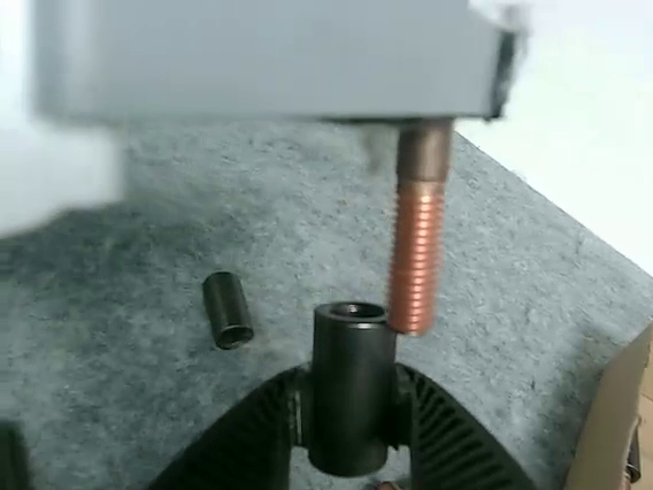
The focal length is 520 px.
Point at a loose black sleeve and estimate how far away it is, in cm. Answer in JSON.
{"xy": [225, 309], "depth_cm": 23.3}
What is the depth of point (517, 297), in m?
0.344
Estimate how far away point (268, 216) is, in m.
0.305
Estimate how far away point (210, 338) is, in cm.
23.3
